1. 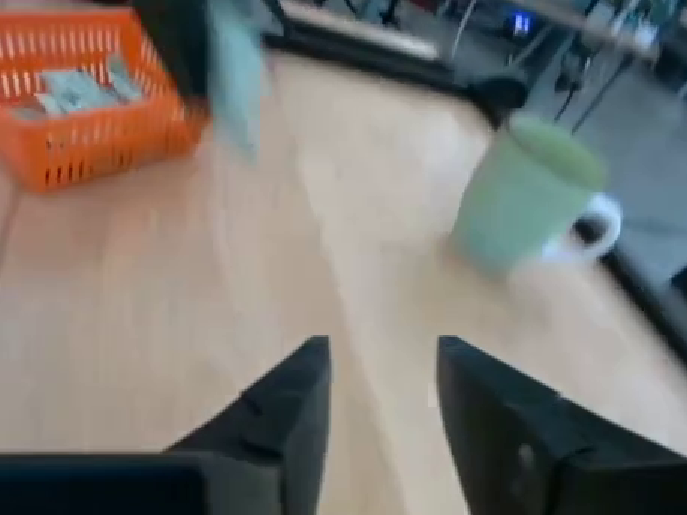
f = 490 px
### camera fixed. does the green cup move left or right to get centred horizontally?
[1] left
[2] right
[1]

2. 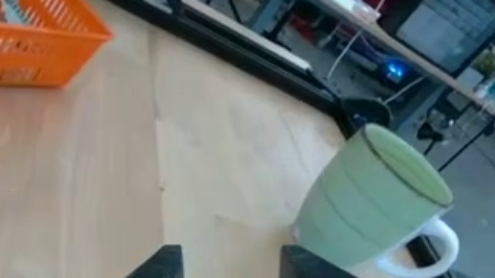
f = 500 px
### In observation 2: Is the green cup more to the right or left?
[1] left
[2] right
[2]

